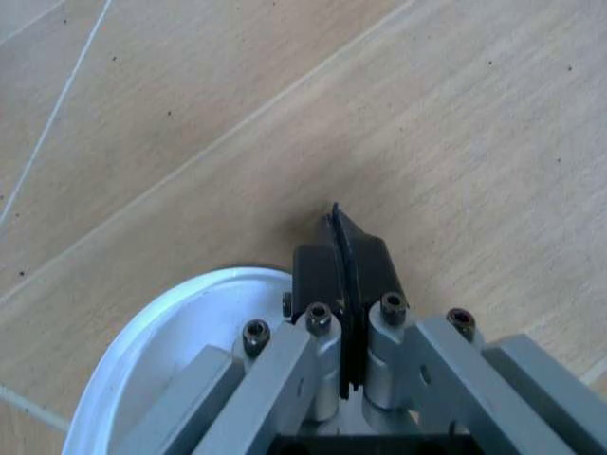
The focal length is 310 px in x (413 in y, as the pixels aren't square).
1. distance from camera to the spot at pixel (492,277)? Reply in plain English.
About 12.8 centimeters from the camera.
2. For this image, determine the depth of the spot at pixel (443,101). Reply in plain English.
Approximately 14.7 centimeters.
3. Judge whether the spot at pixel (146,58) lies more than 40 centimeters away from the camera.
No
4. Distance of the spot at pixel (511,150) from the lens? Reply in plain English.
Looks like 13.7 centimeters.
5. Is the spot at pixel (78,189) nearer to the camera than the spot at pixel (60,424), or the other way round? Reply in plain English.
Going with the spot at pixel (60,424).
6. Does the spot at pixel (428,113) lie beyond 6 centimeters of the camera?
Yes
